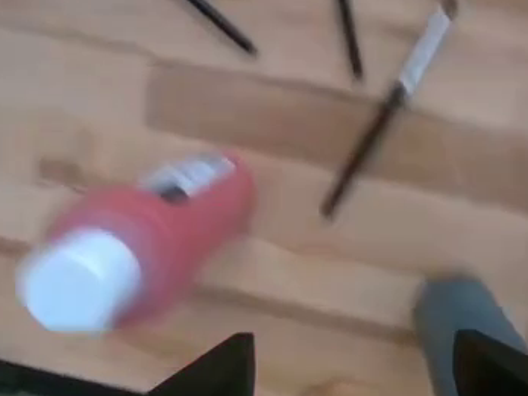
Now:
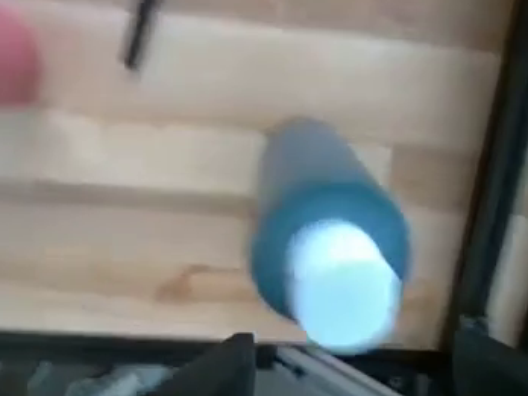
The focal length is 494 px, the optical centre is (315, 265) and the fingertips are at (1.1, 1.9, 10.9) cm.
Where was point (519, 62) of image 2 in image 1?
out of view
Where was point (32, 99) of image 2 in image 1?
[245, 229]
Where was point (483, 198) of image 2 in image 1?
out of view
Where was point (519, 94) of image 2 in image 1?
out of view
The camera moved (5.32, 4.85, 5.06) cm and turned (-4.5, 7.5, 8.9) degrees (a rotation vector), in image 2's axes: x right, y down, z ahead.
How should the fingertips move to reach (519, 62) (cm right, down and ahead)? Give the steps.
Match in image 1: out of view, so can't triangulate
Depth by eye ≈ 25.2 cm
Right of the camera = (x − centre x) × depth / focal length = (519 − 315) × 25.2 / 494 = 10.4 cm
Down from the camera = (y − centre y) × depth / focal length = (62 − 265) × 25.2 / 494 = -10.4 cm
From the fingertips = (right, down, depth) − fingertips = (10.4, -10.4, 25.2) − (1.1, 1.9, 10.9) = (9.3, -12.3, 14.3) cm
Is that point where the fingertips would close? no
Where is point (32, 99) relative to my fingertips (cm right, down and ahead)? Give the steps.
Match in image 1: (245, 229)
Lens distortion: small
Without the rotation = (245, 229) rotated by (4.5, -7.5, -8.9) degrees = (169, 205)
Disparity in x = 169 − 32 = 137 px
Pixels from centre = 169 − 315 = -146 px
Depth = (focal length × move right − pixels from centre × move ahead) / disparity = (494 × 5.32 − (-146) × 5.06) / 137 = (2628.08 − (-738.76)) / 137 = 3366.84 / 137 = 24.6 cm
Right of the camera ≈ -14.3 cm
Down from the camera ≈ -8.4 cm
From the fingertips = (right, down, depth) − fingertips = (-14.3, -8.4, 24.6) − (1.1, 1.9, 10.9) = (-15.4, -10.3, 13.7) cm
Is that point where the fingertips would close? no
